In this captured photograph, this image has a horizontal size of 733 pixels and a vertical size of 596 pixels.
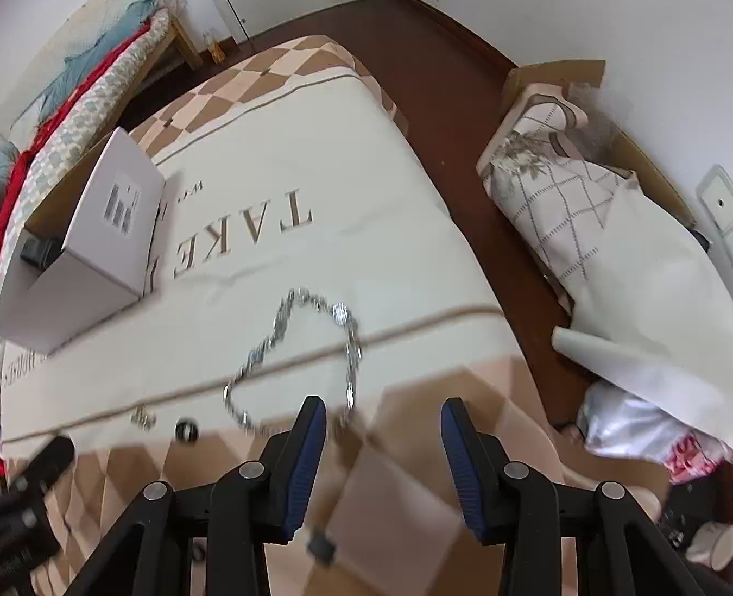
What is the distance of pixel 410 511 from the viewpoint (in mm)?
112

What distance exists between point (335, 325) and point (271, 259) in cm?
5.4

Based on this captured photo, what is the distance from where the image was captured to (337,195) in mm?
181

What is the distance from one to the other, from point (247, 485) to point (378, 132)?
20.2cm

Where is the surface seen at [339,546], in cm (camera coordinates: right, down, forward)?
(-1.3, 10.3, 11.2)

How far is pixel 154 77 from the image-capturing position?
149.1cm

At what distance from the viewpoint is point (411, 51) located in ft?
3.334

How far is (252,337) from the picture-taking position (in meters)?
0.158

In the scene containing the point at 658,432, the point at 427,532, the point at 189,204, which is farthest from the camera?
the point at 658,432

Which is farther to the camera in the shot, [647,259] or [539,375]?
[539,375]

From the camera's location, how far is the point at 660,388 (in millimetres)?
293

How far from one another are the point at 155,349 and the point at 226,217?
93 mm

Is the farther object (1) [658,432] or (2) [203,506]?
(1) [658,432]

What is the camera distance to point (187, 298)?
179mm

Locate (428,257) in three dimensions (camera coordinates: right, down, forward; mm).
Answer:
(29, -19, 154)

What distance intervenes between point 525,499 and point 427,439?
64mm

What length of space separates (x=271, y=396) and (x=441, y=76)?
113.1 cm

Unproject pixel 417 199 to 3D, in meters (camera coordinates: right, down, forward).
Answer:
(0.026, -0.052, 0.169)

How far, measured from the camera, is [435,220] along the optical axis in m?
0.162

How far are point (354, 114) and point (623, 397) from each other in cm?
48.1

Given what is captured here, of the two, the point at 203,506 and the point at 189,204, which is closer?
the point at 203,506

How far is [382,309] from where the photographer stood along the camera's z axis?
0.488ft

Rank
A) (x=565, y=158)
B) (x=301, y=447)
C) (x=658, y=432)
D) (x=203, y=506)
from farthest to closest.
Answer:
(x=565, y=158) → (x=658, y=432) → (x=301, y=447) → (x=203, y=506)
